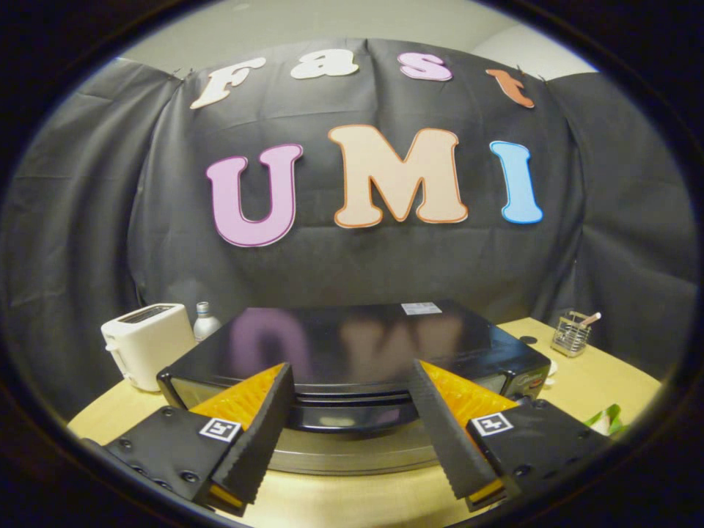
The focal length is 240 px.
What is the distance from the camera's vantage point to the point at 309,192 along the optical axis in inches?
22.48

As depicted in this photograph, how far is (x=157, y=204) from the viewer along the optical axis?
561 mm

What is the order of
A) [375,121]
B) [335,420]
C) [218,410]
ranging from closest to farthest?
[218,410] → [335,420] → [375,121]

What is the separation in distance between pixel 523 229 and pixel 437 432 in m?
0.746

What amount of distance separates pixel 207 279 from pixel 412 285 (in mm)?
573

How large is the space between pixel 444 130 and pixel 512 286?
1.876 feet

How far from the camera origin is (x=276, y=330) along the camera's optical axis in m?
0.236

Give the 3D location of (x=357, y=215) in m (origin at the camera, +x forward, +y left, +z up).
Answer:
(0.579, -0.013, 0.137)

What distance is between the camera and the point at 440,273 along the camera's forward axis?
0.605 m

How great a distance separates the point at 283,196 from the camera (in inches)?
22.57

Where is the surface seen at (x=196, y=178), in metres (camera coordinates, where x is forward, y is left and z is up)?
(0.565, 0.461, 0.298)

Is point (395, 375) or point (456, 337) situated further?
point (456, 337)

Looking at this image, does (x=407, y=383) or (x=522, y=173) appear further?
(x=522, y=173)

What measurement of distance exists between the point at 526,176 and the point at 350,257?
642 mm

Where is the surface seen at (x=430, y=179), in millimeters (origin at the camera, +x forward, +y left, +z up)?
(568, -202, 255)

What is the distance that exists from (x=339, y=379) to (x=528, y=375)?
0.482 feet

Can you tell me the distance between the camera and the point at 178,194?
22.29 inches

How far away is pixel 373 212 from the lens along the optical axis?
577mm

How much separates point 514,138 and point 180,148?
110.5cm

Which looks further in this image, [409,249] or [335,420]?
[409,249]

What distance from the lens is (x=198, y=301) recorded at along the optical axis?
1.981ft

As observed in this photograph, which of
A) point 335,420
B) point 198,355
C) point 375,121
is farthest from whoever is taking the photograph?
point 375,121

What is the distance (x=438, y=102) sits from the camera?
53.5 centimetres
